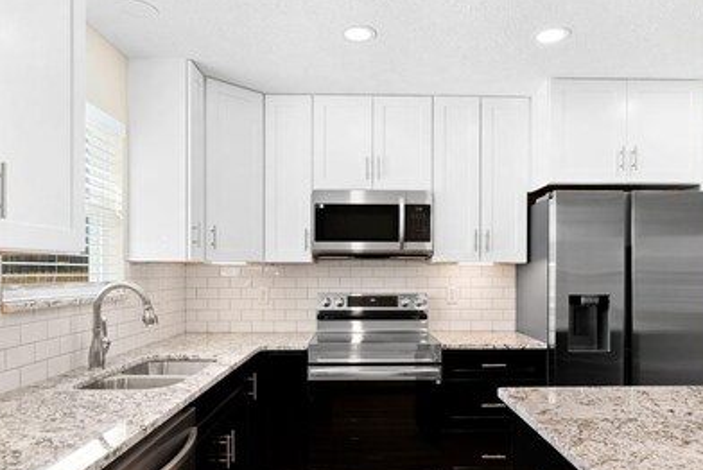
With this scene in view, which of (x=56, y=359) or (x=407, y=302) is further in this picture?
(x=407, y=302)

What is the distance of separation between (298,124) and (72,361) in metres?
1.88

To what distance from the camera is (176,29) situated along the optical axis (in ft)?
8.70

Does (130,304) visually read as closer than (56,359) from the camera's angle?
No

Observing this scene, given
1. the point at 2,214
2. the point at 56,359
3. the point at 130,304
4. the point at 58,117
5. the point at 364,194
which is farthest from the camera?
the point at 364,194

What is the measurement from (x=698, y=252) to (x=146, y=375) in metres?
2.84

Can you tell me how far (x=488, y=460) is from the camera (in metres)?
3.07

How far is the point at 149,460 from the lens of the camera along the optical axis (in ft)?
4.96

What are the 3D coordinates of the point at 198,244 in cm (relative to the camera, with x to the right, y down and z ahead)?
(-82, 6, 305)

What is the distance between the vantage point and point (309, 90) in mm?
3471

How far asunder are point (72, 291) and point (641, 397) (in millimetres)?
2204

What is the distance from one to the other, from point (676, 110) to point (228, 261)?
2718 mm

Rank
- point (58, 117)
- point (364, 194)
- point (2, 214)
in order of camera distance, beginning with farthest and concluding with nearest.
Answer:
point (364, 194)
point (58, 117)
point (2, 214)

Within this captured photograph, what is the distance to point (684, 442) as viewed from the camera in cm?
118

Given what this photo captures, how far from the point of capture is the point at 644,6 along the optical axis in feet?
7.60

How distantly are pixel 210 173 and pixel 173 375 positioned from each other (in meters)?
1.22

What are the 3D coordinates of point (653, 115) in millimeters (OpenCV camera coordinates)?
(1728, -674, 3189)

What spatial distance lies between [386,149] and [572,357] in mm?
1636

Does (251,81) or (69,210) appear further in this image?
(251,81)

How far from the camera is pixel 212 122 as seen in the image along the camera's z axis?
10.7 ft

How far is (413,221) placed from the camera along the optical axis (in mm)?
3386

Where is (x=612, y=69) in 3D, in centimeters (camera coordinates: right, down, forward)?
(141, -89, 304)

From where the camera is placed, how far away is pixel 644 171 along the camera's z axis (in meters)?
3.18
